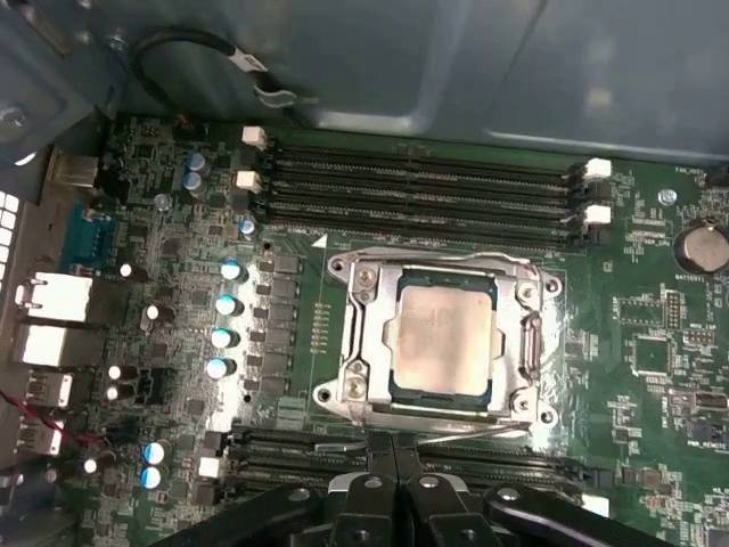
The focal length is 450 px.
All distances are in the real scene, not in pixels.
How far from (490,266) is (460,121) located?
64mm

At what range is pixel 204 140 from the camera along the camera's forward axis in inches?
8.19

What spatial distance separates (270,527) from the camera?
3.80 inches

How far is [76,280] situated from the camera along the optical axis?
0.550 ft

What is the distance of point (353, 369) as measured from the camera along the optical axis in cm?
18.8

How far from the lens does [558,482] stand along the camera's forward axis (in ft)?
0.586

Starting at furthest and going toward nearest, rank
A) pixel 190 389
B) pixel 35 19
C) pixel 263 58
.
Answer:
pixel 190 389
pixel 263 58
pixel 35 19

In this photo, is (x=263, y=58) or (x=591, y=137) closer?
(x=263, y=58)

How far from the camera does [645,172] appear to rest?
0.207 m

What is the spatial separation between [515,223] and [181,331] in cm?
15.3

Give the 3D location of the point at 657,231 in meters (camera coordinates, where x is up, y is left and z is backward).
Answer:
(0.021, -0.134, -0.202)

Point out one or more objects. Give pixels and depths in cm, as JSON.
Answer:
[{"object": "cpu", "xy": [443, 337], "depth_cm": 18.6}, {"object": "cover", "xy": [369, 298], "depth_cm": 19.3}]

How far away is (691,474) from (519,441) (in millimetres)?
73

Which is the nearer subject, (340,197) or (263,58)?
(263,58)

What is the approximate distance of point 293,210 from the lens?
0.200 m

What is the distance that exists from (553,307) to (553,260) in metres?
0.021

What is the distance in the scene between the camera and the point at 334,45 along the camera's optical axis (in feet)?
0.516

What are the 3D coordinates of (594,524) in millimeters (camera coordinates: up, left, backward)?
(-52, -49, -95)
